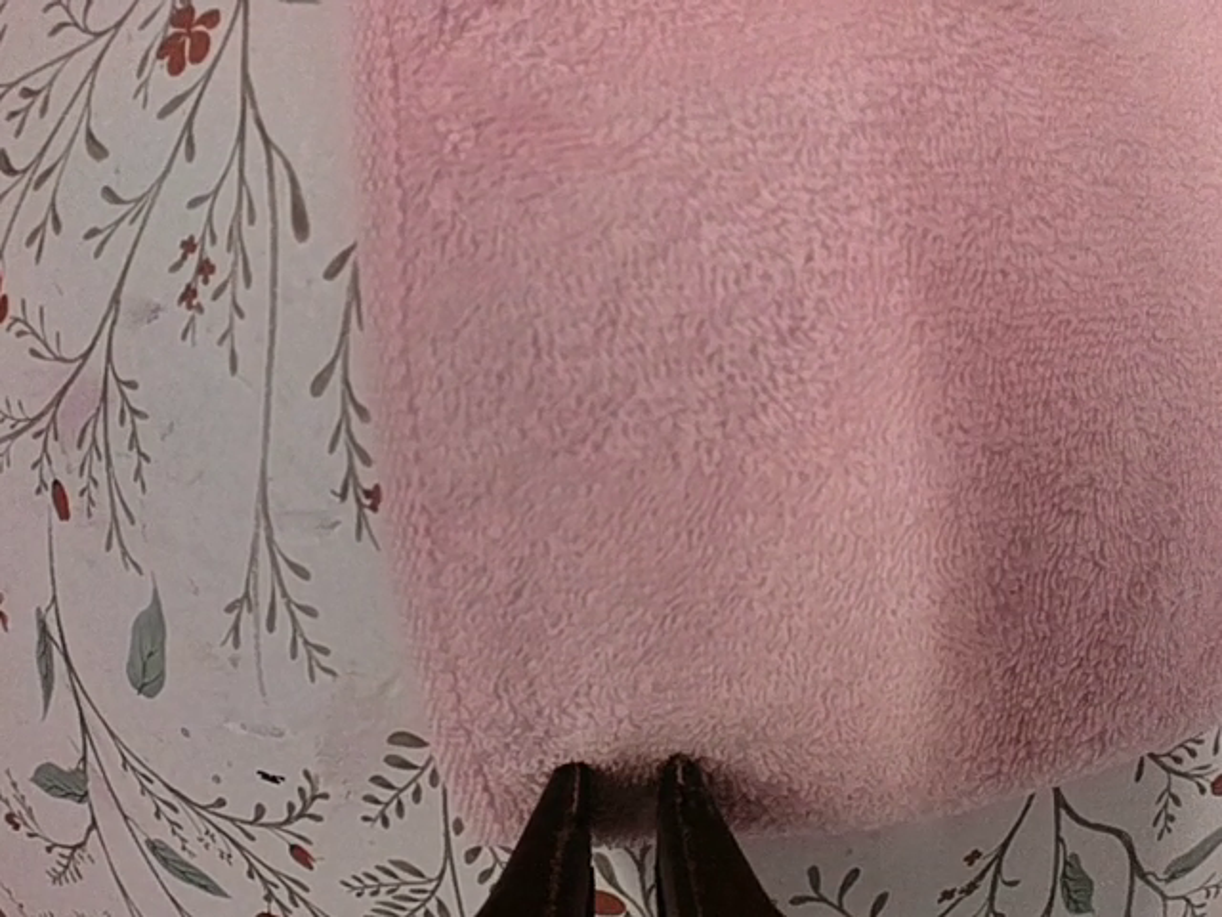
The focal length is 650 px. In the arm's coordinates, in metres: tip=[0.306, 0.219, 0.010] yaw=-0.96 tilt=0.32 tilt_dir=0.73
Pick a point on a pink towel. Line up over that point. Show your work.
Pink towel: at (799, 316)
Going straight down, the gripper lands at: (622, 787)
Gap right in the image ≈ 0.025 m
Gap up in the image ≈ 0.070 m
Image right, in the arm's axes = (cos(yaw), sin(yaw)) = (cos(-0.96), sin(-0.96)) = (0.574, -0.819)
Image up, in the arm's axes = (-sin(yaw), cos(yaw)) = (0.819, 0.574)
Move = gap right × image right + gap up × image up = 0.025 × (0.574, -0.819) + 0.070 × (0.819, 0.574) = (0.072, 0.020) m
Target = tip + move = (0.306, 0.219) + (0.072, 0.020) = (0.378, 0.239) m
Distance to move = √(0.072² + 0.020²) = 0.075 m
Lined up already (within 0.02 m)? 0.075 ≥ 0.02, so no
